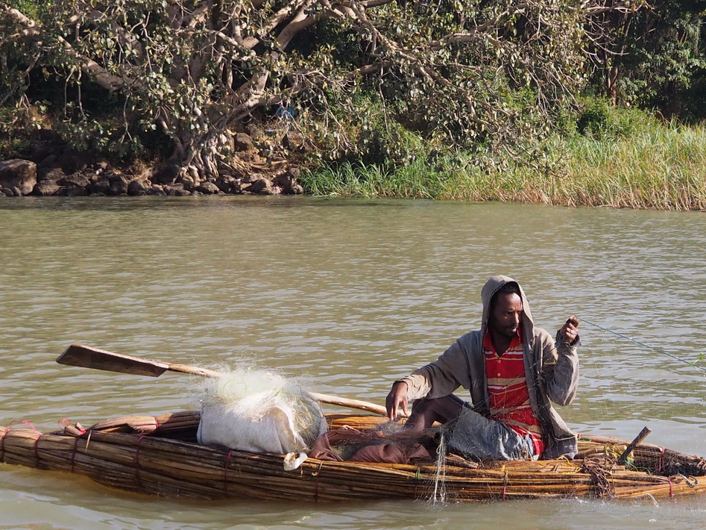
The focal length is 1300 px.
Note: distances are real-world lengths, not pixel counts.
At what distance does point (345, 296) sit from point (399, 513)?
20.0ft

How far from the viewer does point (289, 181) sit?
1002 inches

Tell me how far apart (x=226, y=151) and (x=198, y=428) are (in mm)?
20551

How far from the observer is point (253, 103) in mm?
23487

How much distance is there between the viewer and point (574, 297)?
36.8ft

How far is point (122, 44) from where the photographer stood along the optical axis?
70.3 ft

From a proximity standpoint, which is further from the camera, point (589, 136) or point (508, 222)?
point (589, 136)

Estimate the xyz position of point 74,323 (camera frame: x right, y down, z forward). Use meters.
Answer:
(-2.11, 0.45, 9.97)

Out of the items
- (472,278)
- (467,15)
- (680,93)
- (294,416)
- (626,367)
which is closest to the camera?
(294,416)

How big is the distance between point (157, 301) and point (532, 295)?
3.25m

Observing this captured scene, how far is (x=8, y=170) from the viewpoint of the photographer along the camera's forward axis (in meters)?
25.5

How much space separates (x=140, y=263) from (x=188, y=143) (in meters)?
10.9

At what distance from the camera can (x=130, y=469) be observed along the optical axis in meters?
5.60

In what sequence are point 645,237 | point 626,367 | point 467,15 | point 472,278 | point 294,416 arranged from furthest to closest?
point 467,15 → point 645,237 → point 472,278 → point 626,367 → point 294,416

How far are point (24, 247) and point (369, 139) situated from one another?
10.3 metres

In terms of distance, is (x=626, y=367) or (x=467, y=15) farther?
(x=467, y=15)

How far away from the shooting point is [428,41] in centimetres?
2304

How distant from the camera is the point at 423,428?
577 cm

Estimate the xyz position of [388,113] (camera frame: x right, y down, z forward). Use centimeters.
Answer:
(66, -279, 2421)

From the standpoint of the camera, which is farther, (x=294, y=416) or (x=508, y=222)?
(x=508, y=222)

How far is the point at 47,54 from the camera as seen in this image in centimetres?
2370

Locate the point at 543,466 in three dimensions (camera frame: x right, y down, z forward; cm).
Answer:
(81, 85, 546)

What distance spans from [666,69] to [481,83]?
9.58m
